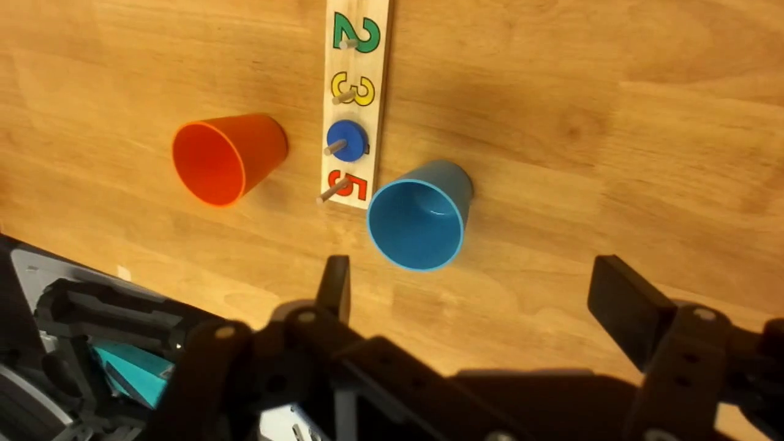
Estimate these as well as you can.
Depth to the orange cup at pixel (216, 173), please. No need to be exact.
0.43 meters
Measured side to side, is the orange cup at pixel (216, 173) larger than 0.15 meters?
No
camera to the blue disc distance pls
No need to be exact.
0.40 meters
